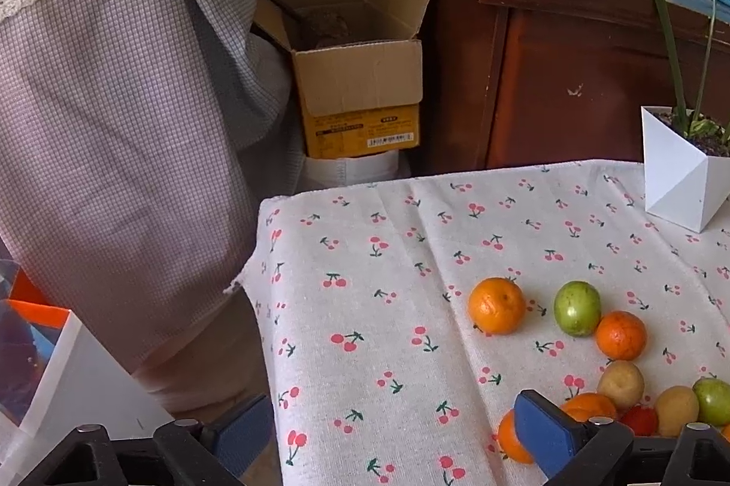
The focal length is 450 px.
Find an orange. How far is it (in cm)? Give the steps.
Pixel: (496, 302)
Endpoints: (483, 331), (509, 280)
Apparent span = sqrt((509 - 483)**2 + (331 - 280)**2) = 57 px
True span ~ 3.2 cm
Depth = focal length * true span / apparent span = 450 * 3.2 / 57 = 25.3 cm
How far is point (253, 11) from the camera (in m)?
0.34
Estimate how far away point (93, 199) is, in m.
0.31
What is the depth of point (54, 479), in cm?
6.4
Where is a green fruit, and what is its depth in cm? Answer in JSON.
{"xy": [576, 302], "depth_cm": 24.0}
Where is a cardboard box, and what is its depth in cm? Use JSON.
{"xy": [360, 81], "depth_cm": 40.5}
